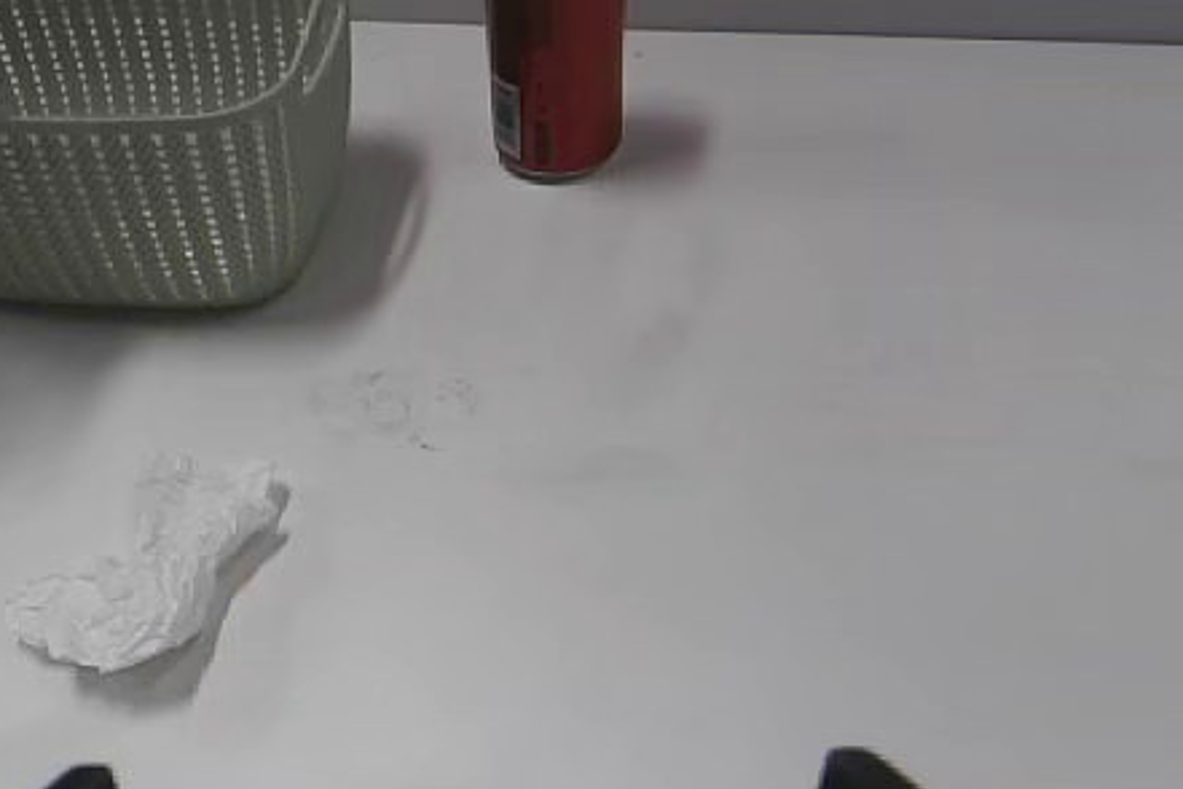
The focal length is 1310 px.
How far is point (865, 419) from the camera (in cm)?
45.2
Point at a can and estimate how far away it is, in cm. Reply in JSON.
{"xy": [556, 79], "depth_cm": 52.0}
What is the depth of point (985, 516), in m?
0.42
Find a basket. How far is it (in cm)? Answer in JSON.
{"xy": [79, 135], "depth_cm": 44.0}
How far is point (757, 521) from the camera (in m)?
0.42
